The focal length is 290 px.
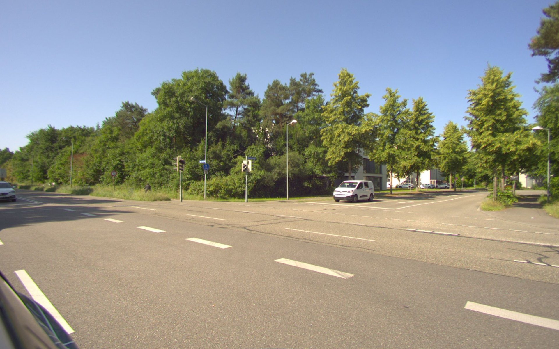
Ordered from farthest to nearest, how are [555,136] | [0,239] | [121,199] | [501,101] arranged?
[555,136] → [121,199] → [501,101] → [0,239]

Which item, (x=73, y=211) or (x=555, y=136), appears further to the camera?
(x=555, y=136)

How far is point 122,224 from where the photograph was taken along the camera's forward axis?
32.1ft

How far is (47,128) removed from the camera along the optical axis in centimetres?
7435

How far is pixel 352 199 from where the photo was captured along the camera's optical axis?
74.1 ft

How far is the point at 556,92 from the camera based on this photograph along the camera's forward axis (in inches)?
1050

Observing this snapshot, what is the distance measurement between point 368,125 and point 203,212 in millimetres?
18777

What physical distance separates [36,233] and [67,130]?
280ft

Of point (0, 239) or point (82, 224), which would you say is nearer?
point (0, 239)

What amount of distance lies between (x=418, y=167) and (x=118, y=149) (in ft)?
150

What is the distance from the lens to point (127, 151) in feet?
144

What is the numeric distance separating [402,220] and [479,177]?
255ft

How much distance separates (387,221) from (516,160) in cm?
1650

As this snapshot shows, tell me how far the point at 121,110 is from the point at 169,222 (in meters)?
43.8

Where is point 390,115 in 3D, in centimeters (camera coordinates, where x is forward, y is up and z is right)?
(3832, 744, 1525)

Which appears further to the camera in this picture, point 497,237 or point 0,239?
point 497,237

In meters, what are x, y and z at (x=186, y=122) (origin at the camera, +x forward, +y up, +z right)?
(33.60, 5.76, -10.29)

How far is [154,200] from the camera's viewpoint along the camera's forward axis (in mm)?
23323

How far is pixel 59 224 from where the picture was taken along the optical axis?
10.0 metres

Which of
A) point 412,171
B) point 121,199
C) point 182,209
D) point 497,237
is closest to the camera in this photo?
point 497,237

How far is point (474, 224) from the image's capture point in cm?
1168

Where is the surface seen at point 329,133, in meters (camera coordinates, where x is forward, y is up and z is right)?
(29.90, 4.03, 5.61)

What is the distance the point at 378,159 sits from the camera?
37.6 m
